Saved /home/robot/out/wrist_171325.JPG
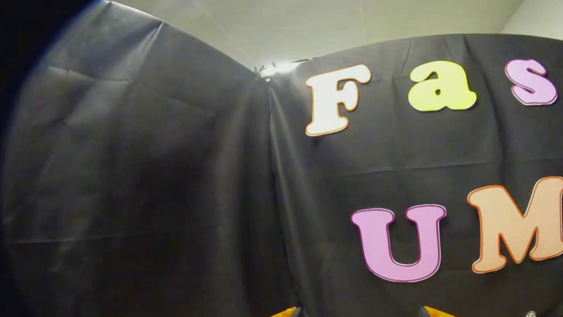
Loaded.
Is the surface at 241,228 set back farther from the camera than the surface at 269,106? No
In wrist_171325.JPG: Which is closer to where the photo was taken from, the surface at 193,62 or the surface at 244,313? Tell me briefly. Should be the surface at 244,313.
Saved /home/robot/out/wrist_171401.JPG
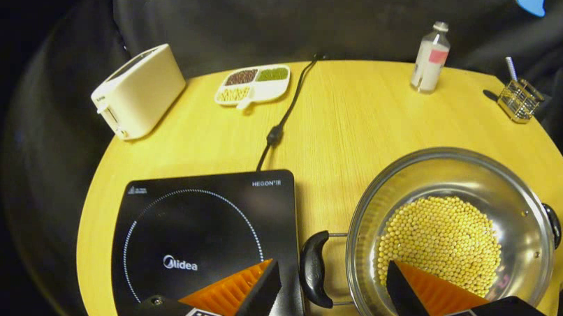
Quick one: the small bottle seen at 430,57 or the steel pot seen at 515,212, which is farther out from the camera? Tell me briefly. The small bottle is farther.
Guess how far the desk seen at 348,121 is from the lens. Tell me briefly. Approximately 372mm.
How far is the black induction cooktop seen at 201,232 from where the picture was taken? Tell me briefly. Approximately 228mm.
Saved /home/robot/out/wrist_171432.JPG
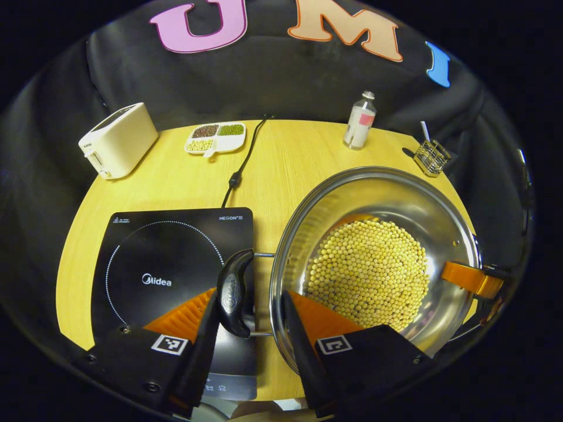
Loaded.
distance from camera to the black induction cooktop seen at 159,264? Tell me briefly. That's 207mm.
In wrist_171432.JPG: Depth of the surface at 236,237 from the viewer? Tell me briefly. The depth is 246mm.
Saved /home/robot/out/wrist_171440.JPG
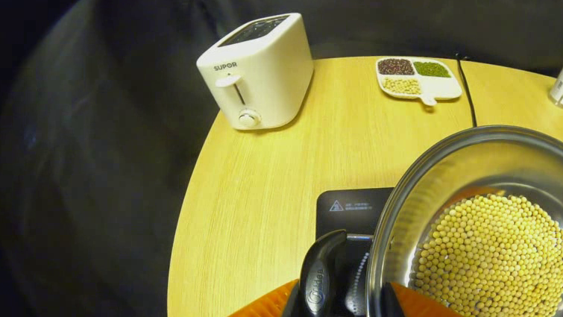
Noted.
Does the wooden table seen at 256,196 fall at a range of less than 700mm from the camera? Yes
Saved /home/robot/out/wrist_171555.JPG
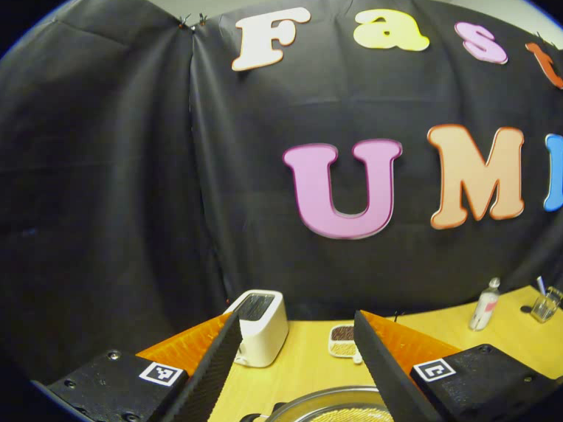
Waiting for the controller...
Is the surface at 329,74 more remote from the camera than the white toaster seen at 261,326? Yes
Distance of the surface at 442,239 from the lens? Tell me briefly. 533mm, roughly.
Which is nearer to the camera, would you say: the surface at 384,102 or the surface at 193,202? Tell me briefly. That's the surface at 384,102.
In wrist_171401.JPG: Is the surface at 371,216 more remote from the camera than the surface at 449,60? No
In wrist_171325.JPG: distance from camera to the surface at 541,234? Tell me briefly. Roughly 363mm.
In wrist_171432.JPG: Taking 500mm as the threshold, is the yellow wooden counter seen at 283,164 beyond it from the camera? No
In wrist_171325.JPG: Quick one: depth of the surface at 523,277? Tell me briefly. Maybe 367mm.
